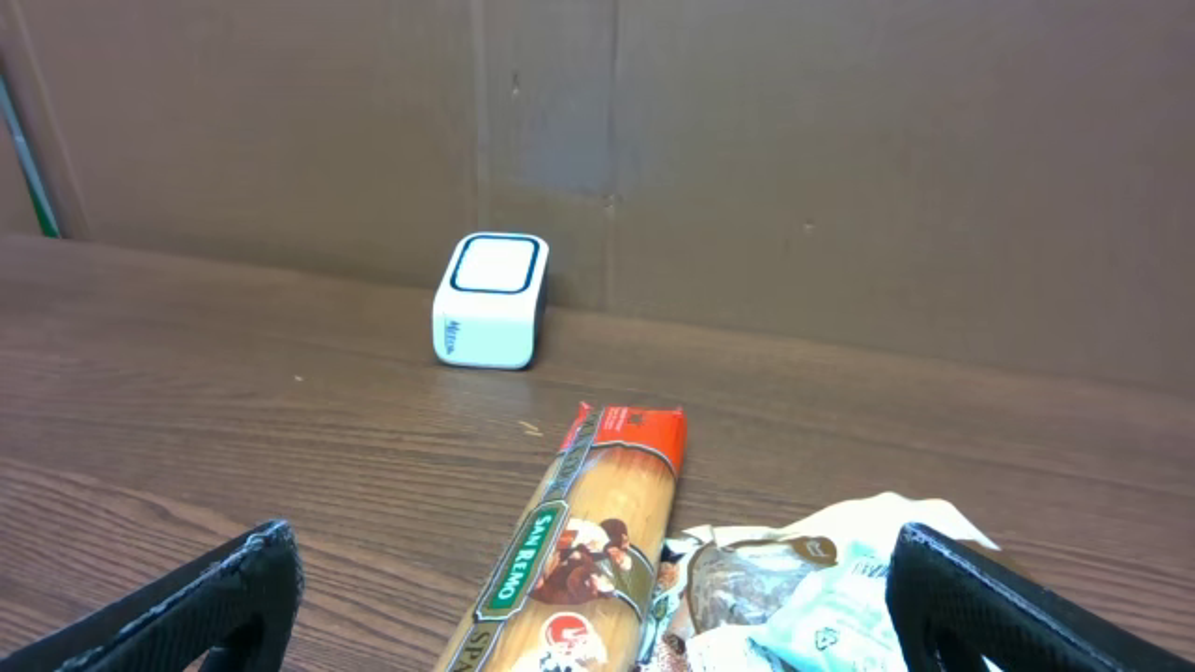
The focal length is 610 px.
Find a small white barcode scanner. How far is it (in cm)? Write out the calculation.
Position in the image: (488, 308)
Edge pixels: (436, 295), (542, 304)
Apparent size = √((542 − 436)² + (304 − 295)²) = 106 px
True size ≈ 9.4 cm
Depth = focal length × true size / apparent size = 610 × 9.4 / 106 = 54.1 cm
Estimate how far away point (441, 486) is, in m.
0.393
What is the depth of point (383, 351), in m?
0.562
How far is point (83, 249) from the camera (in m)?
0.810
